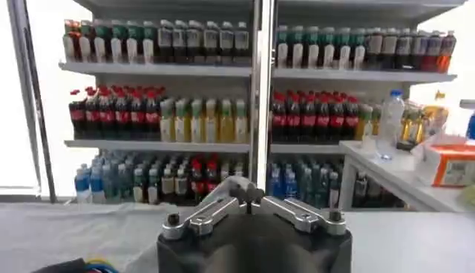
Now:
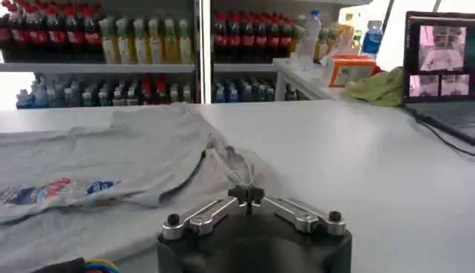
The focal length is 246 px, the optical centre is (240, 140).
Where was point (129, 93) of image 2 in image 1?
[179, 172]
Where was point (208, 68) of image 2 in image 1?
[264, 148]
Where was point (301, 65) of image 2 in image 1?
[380, 152]
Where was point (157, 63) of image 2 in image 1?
[211, 142]
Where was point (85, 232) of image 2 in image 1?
out of view
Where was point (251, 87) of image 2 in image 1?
[311, 170]
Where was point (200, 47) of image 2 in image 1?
[257, 128]
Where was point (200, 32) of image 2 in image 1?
[258, 113]
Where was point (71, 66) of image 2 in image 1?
[128, 143]
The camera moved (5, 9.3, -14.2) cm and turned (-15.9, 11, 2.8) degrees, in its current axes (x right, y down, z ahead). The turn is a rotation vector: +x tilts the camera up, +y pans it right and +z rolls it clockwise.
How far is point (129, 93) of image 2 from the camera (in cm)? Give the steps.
Match in image 1: (179, 172)
Lens distortion: small
With the camera's turn undone = (179, 172) rotated by (15.9, -11, -2.8) degrees = (125, 107)
Shift in y = 107 - 93 = 14 px
Pixels from centre = 107 - 140 = -33 px
Depth = (focal length · move down - pixels from centre · move ahead) / shift = (246 · 9.3 - (-33) · (-14.2)) / 14 = (2287.8 - 468.6) / 14 = 1819.2 / 14 = 129.9 cm
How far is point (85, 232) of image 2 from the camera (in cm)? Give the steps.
Match in image 1: out of view, so can't triangulate
Estimated depth ≈ 26.2 cm
